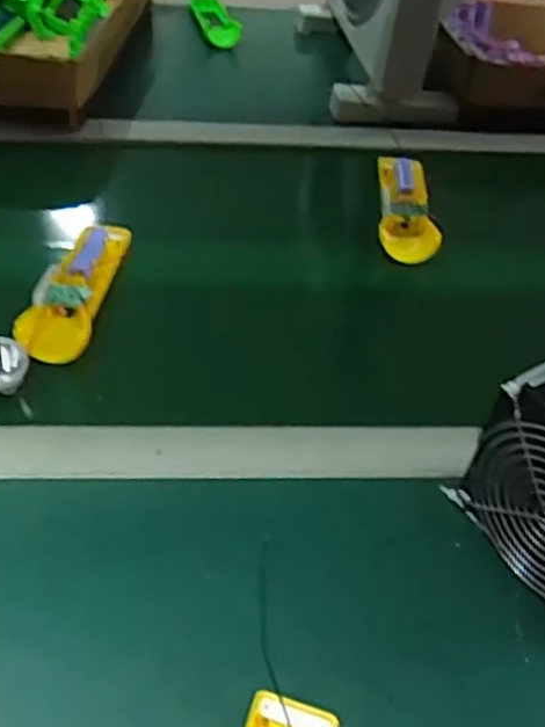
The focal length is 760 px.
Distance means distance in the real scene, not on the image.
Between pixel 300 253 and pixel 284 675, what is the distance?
33.87 inches

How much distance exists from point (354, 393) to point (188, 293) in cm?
36.9

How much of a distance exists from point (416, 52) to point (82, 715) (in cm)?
68.6

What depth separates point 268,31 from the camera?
106.3 centimetres

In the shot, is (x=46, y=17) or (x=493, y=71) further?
(x=46, y=17)

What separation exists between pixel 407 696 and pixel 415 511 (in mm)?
114

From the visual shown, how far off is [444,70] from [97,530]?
2.198ft

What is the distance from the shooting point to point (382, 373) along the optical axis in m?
1.145

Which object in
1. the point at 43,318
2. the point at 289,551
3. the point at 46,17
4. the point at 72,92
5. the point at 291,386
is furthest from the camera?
the point at 291,386

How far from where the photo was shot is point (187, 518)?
467 mm

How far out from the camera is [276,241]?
48.18 inches

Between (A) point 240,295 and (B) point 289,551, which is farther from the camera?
(A) point 240,295

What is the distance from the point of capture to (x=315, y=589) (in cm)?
44.4

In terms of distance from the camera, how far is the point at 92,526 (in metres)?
0.463

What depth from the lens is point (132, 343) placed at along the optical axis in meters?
1.424

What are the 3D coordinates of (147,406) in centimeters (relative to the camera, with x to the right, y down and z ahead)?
(-23.8, 8.2, 144.2)

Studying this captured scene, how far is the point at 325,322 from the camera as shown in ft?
3.968

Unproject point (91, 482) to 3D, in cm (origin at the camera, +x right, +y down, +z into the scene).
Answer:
(-11.7, 7.7, 48.5)

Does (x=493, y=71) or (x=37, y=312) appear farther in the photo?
(x=493, y=71)

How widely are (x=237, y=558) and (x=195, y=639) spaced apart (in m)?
0.052

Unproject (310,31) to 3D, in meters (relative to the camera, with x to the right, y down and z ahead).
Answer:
(0.051, -0.452, 1.041)

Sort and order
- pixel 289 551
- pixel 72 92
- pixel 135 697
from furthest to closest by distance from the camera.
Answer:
pixel 72 92 > pixel 289 551 > pixel 135 697

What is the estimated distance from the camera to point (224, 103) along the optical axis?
1128 mm
